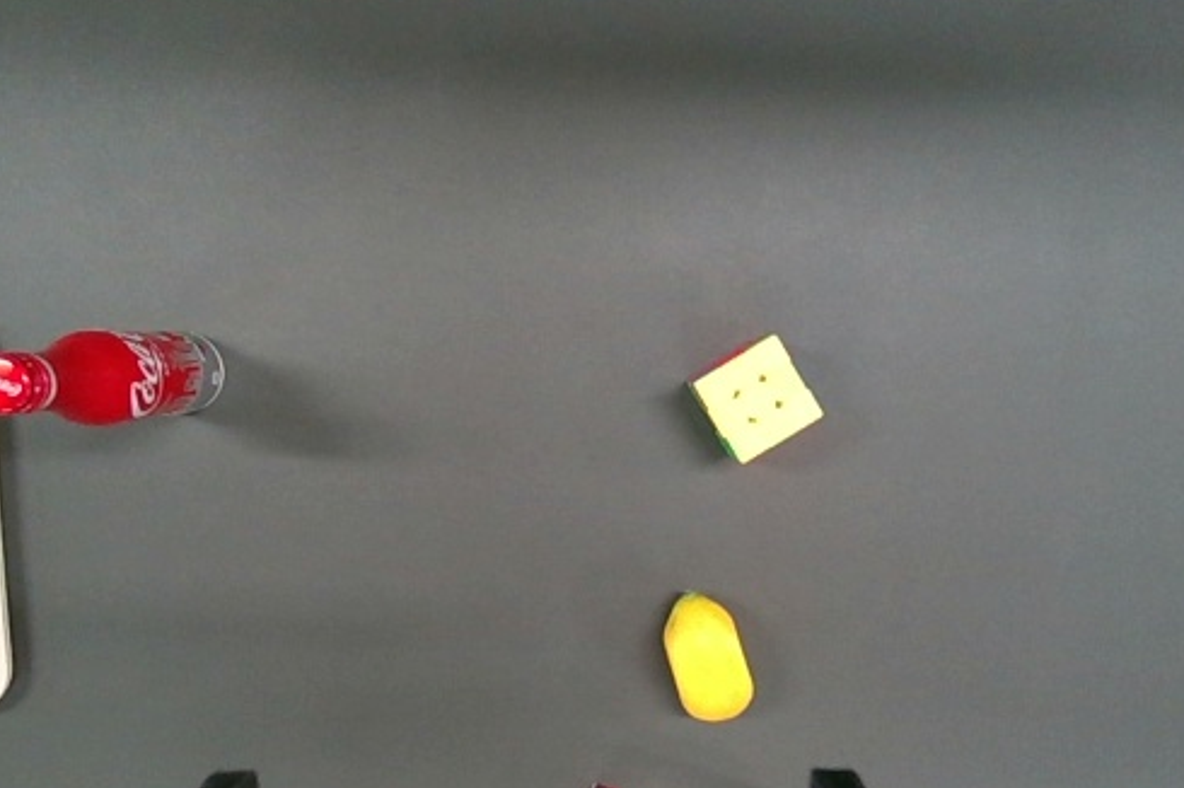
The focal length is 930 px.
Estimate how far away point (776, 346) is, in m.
0.549
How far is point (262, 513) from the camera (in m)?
0.605
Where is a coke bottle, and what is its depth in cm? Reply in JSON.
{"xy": [97, 375], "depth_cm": 43.7}
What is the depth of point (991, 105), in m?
0.574
